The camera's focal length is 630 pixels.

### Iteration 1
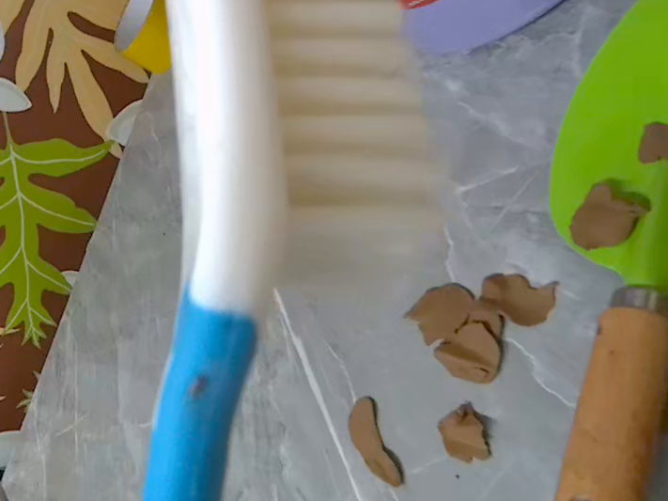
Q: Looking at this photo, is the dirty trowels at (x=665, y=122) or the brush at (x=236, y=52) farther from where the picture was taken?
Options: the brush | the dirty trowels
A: the dirty trowels
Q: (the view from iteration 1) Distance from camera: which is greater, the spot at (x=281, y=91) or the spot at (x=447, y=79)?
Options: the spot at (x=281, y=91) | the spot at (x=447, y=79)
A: the spot at (x=447, y=79)

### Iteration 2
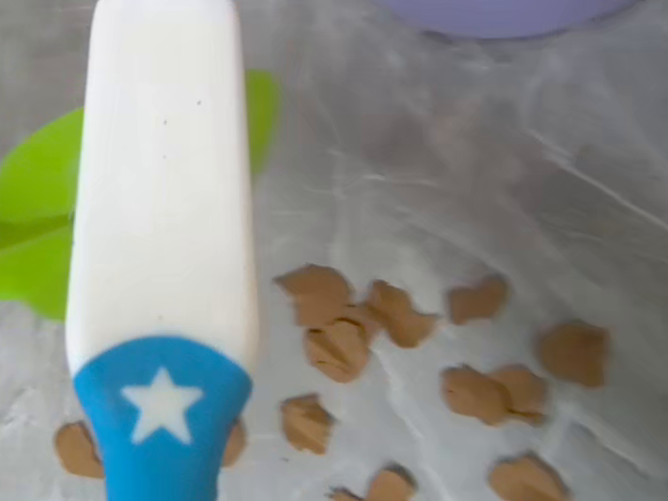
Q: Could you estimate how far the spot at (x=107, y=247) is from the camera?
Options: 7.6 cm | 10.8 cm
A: 10.8 cm
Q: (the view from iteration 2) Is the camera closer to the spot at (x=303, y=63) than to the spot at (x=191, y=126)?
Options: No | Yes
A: No

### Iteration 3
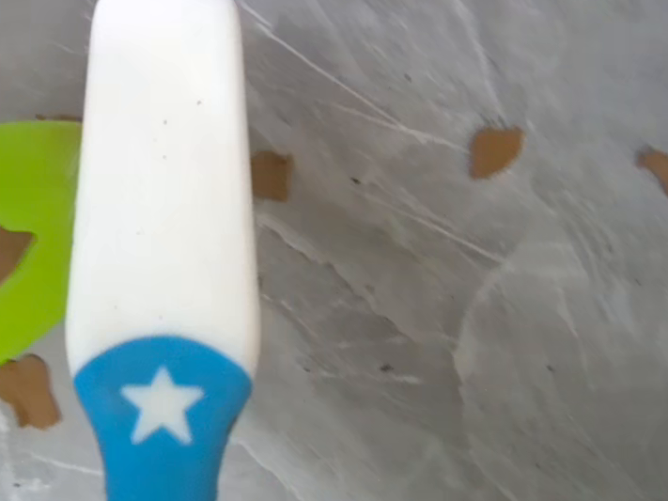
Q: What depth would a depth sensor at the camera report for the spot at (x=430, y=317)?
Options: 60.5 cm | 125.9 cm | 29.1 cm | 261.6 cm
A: 29.1 cm

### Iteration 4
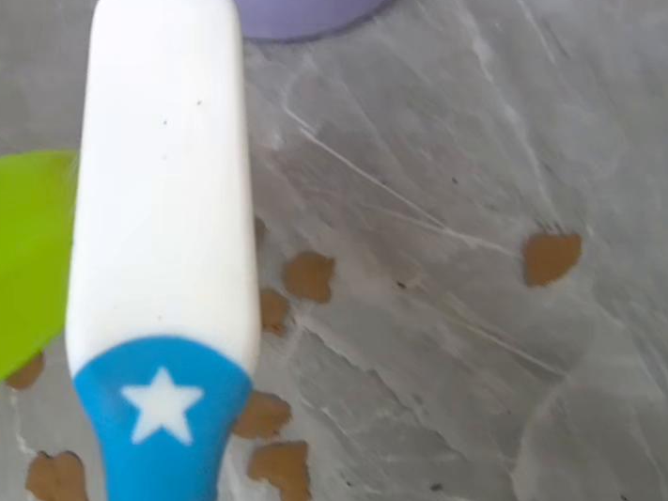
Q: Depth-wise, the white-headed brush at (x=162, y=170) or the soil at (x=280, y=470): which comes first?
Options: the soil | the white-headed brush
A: the white-headed brush

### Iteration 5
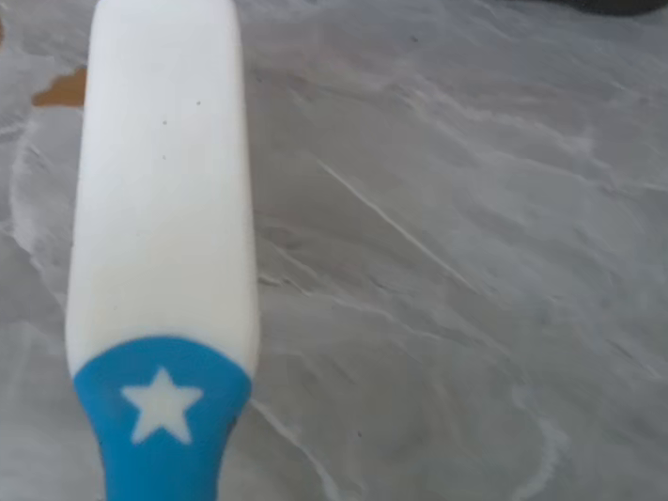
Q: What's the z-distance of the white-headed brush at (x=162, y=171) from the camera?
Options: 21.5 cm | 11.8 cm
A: 11.8 cm
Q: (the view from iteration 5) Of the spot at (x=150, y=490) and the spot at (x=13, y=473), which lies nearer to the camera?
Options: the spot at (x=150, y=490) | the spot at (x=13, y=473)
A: the spot at (x=150, y=490)
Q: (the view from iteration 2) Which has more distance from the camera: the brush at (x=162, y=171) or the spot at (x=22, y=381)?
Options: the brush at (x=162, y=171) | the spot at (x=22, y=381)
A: the spot at (x=22, y=381)
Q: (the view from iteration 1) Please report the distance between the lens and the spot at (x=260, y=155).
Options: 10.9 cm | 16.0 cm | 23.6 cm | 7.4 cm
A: 7.4 cm
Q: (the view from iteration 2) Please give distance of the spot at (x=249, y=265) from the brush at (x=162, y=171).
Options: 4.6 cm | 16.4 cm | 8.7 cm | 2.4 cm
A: 2.4 cm
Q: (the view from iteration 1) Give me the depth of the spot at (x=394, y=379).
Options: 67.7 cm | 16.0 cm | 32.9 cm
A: 32.9 cm
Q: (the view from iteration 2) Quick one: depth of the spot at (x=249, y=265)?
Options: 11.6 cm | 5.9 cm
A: 11.6 cm
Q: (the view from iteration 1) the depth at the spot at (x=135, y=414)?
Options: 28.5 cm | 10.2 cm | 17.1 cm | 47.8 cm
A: 47.8 cm
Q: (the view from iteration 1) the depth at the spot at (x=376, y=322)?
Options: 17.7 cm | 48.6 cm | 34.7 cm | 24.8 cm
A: 34.7 cm
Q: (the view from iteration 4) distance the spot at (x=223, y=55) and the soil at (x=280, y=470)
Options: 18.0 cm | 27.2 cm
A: 18.0 cm
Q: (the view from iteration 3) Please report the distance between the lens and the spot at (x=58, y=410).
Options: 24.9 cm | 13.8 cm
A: 24.9 cm
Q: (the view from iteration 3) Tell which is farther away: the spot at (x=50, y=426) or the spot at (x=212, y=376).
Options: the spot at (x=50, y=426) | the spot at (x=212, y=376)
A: the spot at (x=50, y=426)
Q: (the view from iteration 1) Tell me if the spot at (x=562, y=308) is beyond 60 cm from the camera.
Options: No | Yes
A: No
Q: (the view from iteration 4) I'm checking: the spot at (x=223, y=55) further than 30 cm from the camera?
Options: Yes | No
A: No
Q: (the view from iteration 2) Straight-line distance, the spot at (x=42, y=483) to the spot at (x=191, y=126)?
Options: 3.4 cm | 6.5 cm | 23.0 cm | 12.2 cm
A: 23.0 cm
